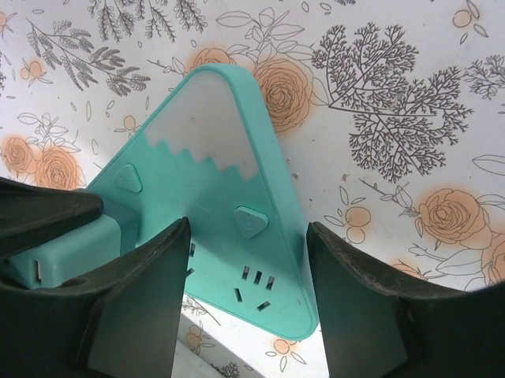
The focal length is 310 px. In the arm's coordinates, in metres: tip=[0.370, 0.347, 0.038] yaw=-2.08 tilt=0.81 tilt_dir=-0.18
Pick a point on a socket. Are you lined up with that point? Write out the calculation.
Socket: at (260, 181)
Going straight down, the gripper lands at: (250, 227)
Error right in the image ≈ 0.010 m
Error up in the image ≈ 0.023 m
Image right, in the arm's axes = (cos(yaw), sin(yaw)) = (cos(-2.08), sin(-2.08)) = (-0.487, -0.873)
Image up, in the arm's axes = (-sin(yaw), cos(yaw)) = (0.873, -0.487)
Move = error right × image right + error up × image up = 0.010 × (-0.487, -0.873) + 0.023 × (0.873, -0.487) = (0.015, -0.020) m
New position = tip + move = (0.370, 0.347) + (0.015, -0.020) = (0.385, 0.327) m
Length of the move = √(0.015² + (-0.020)²) = 0.025 m
Lined up (within 0.02 m)? 0.025 ≥ 0.02, so no
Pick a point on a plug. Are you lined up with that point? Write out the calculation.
Plug: at (67, 252)
Going straight down, the gripper lands at: (250, 227)
Error right in the image ≈ -0.058 m
Error up in the image ≈ -0.004 m
Image right, in the arm's axes = (cos(yaw), sin(yaw)) = (cos(-2.08), sin(-2.08)) = (-0.487, -0.873)
Image up, in the arm's axes = (-sin(yaw), cos(yaw)) = (0.873, -0.487)
Move = error right × image right + error up × image up = -0.058 × (-0.487, -0.873) + (-0.004) × (0.873, -0.487) = (0.025, 0.053) m
New position = tip + move = (0.370, 0.347) + (0.025, 0.053) = (0.395, 0.400) m
Length of the move = √(0.025² + 0.053²) = 0.059 m
Lined up (within 0.02 m)? 0.059 ≥ 0.02, so no
